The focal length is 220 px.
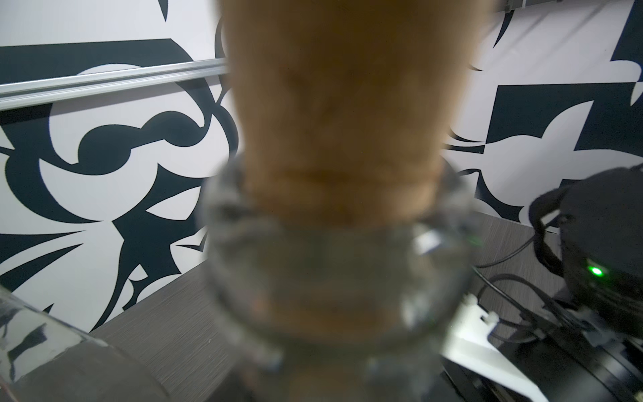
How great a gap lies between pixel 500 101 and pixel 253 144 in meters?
0.671

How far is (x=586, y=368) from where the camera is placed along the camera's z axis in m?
0.118

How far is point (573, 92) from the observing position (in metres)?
0.455

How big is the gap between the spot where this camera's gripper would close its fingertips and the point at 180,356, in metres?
0.446

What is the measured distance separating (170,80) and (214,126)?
0.406 ft

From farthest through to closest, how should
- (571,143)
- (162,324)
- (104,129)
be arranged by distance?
(571,143)
(162,324)
(104,129)

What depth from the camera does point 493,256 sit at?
0.492 metres

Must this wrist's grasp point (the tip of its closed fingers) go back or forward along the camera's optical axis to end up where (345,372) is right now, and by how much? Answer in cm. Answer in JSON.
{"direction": "back", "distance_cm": 3.4}

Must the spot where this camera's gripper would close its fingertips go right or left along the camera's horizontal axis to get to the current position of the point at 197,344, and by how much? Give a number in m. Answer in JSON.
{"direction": "left", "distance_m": 0.235}

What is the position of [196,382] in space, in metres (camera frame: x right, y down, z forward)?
(-0.207, 0.280, 0.354)

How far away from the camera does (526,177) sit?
569 millimetres

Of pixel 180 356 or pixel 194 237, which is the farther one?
pixel 194 237

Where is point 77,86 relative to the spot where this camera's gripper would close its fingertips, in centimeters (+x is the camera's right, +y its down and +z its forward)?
(-40.5, -21.1, 26.8)

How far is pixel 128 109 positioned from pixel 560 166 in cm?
92.7

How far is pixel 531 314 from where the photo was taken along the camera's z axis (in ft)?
0.493

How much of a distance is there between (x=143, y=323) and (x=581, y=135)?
97.5 centimetres

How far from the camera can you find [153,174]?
482 millimetres

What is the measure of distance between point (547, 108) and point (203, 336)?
82.9 centimetres

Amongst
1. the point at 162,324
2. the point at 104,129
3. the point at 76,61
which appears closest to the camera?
the point at 76,61

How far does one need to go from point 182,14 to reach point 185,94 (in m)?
0.140

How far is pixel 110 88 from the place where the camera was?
0.387m

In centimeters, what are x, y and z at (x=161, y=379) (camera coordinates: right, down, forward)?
(-27.0, 28.3, 36.4)

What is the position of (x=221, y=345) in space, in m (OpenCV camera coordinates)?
(-0.188, 0.253, 0.398)

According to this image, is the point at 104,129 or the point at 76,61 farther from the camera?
the point at 104,129

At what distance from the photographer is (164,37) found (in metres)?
0.435

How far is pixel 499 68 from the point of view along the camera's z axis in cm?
51.5

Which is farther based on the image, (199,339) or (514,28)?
(514,28)
